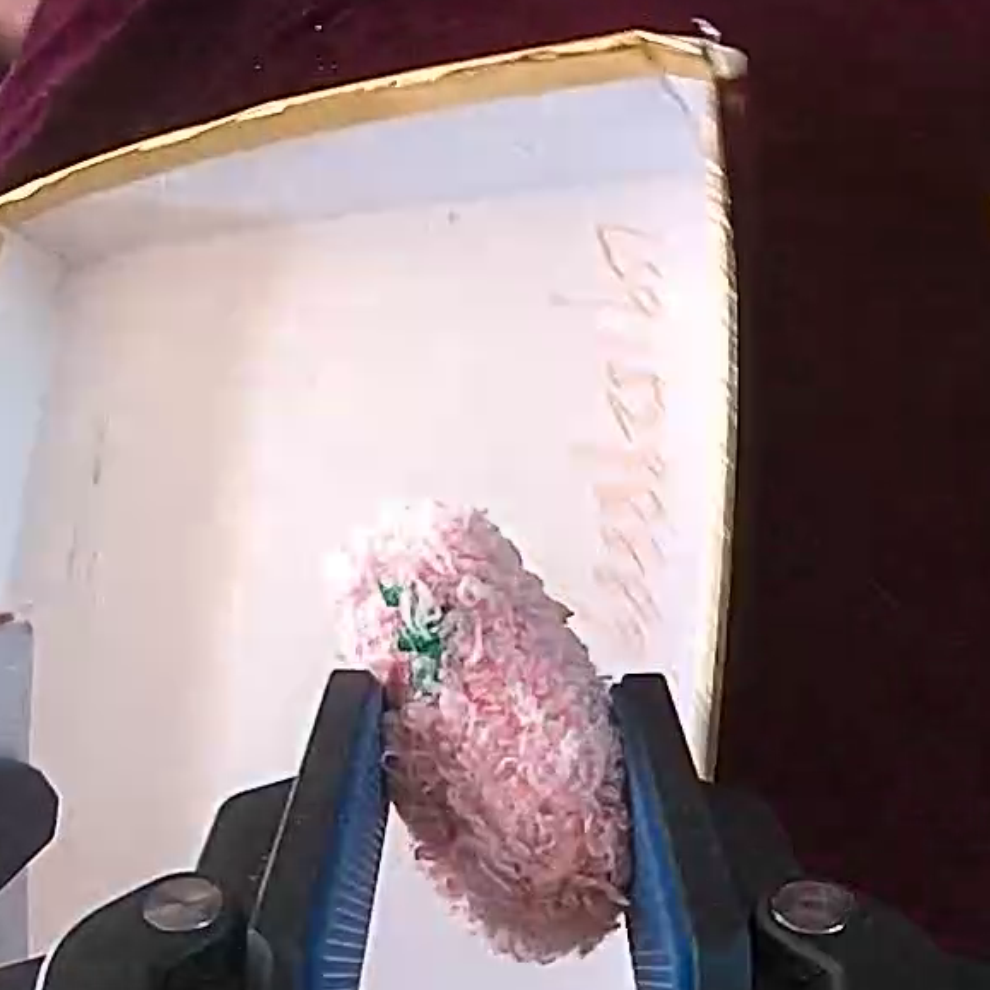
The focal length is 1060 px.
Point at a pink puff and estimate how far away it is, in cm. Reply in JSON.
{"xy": [508, 790], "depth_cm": 10.6}
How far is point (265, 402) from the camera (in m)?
0.261
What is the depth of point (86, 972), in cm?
6.9
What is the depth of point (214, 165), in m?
0.238
